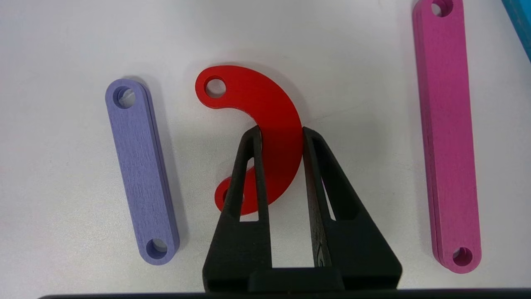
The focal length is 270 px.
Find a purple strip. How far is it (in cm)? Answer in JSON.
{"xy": [141, 170], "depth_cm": 12.3}
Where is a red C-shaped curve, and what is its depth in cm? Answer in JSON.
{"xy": [266, 103], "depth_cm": 11.5}
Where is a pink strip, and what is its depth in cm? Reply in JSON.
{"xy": [448, 137], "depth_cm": 11.9}
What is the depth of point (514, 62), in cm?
12.3
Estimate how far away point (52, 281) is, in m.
0.14
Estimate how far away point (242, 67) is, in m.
0.13
